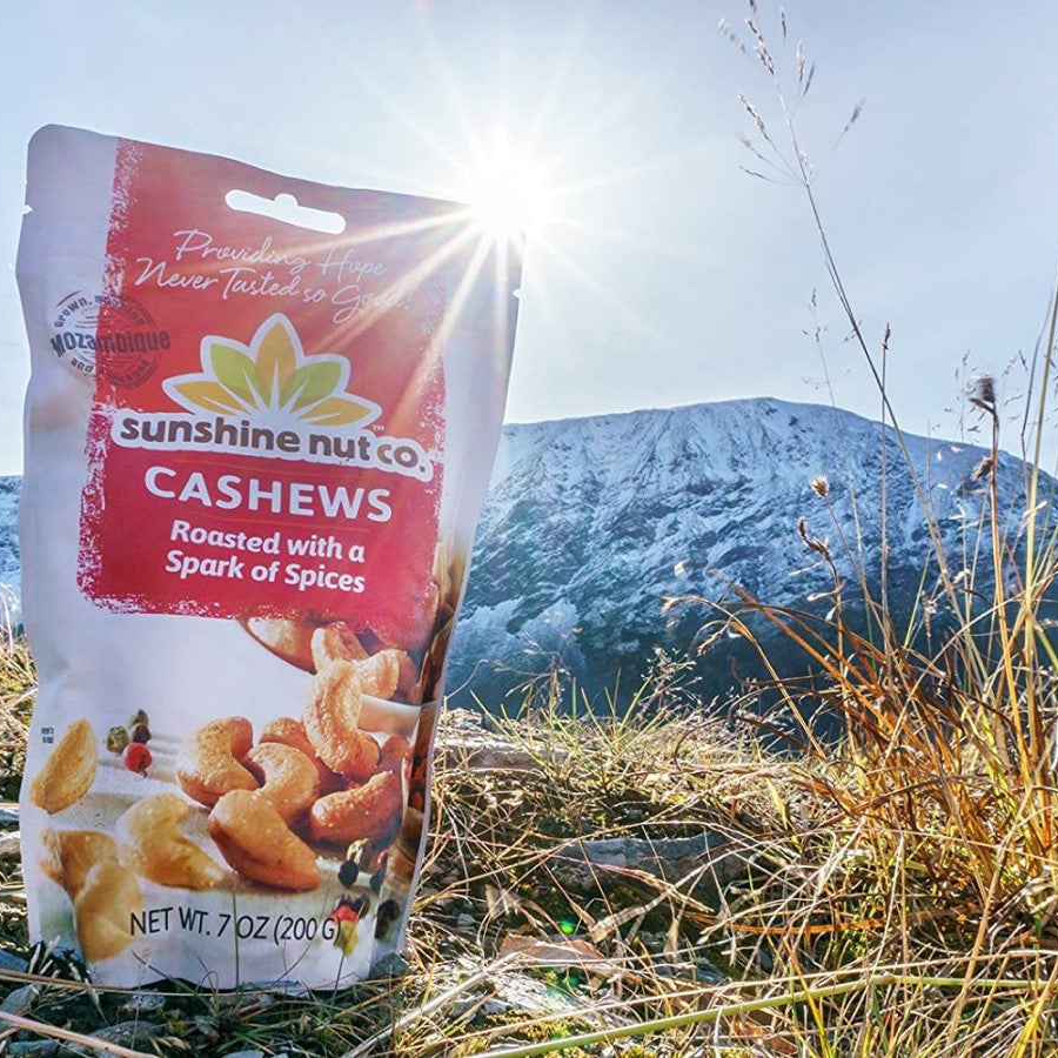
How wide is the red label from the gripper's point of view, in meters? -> 0.097
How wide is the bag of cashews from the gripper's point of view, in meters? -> 0.120
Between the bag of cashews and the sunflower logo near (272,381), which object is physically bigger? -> bag of cashews
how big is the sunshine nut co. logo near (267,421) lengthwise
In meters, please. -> 0.085
